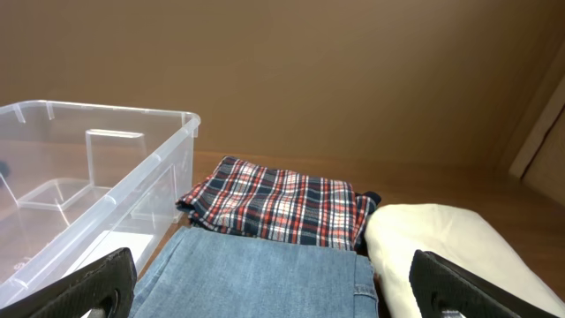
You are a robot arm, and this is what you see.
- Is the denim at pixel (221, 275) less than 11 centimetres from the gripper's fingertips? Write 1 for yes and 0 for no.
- 0
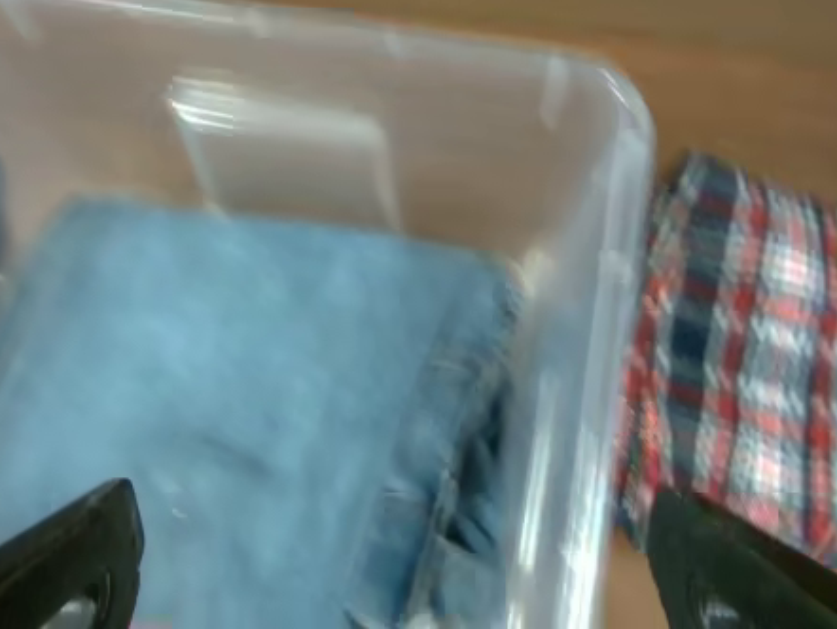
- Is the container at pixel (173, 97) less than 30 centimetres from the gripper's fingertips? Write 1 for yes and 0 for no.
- 1
